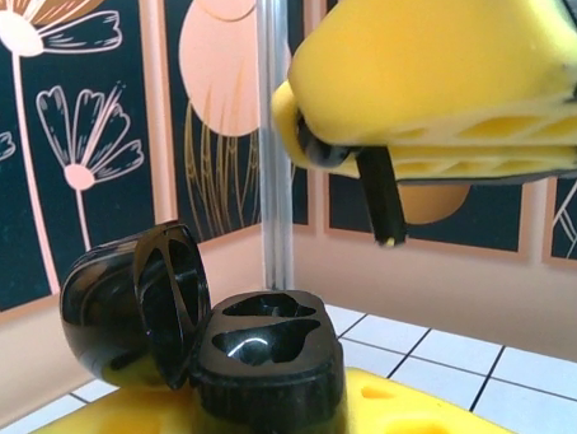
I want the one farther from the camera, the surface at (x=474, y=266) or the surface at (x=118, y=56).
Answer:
surface at (x=474, y=266)
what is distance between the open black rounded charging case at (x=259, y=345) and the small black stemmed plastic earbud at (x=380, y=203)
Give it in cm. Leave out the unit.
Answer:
3.4
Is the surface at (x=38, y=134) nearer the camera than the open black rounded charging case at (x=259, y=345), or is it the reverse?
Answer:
open black rounded charging case at (x=259, y=345)
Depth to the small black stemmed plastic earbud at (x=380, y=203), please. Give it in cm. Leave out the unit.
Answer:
9.1
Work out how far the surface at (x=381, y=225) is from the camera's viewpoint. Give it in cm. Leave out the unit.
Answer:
9.1
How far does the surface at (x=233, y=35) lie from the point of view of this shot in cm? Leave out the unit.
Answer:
81.2
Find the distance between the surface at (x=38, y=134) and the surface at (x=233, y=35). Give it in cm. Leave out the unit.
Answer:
38.0
